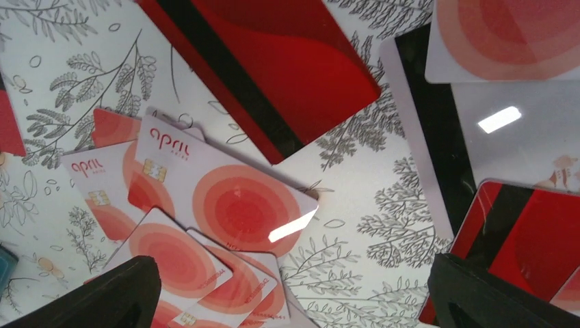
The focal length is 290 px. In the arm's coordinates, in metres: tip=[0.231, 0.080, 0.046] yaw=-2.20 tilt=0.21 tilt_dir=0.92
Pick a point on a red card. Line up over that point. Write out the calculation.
Red card: at (273, 61)
Where the gripper would land: (315, 207)
Error right in the picture ≈ -0.016 m
Error up in the picture ≈ 0.060 m
Picture right, in the arm's axes = (cos(yaw), sin(yaw)) = (cos(-2.20), sin(-2.20)) = (-0.589, -0.808)
Picture up, in the arm's axes = (-sin(yaw), cos(yaw)) = (0.808, -0.589)
Move = error right × picture right + error up × picture up = -0.016 × (-0.589, -0.808) + 0.060 × (0.808, -0.589) = (0.058, -0.022) m
New position = tip + move = (0.231, 0.080) + (0.058, -0.022) = (0.289, 0.058) m
Length of the move = √(0.058² + (-0.022)²) = 0.062 m
Already lined up (within 0.02 m)? 0.062 ≥ 0.02, so no
